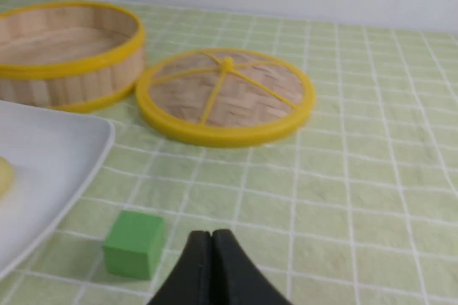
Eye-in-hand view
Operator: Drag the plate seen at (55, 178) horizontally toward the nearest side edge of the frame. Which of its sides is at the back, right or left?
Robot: Right.
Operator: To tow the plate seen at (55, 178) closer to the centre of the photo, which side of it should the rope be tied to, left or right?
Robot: Right.
